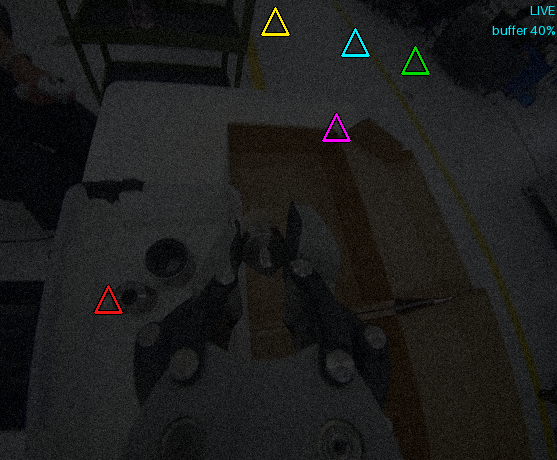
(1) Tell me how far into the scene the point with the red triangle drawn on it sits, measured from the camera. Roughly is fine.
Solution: 27 centimeters
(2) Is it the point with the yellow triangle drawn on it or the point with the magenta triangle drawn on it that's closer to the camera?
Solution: The point with the magenta triangle drawn on it
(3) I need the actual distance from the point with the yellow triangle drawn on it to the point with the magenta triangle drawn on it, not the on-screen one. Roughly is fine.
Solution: 203 centimeters
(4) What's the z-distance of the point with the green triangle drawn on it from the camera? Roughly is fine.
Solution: 217 centimeters
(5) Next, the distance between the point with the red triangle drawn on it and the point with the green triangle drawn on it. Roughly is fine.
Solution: 323 centimeters
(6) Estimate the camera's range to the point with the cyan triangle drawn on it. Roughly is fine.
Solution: 198 centimeters
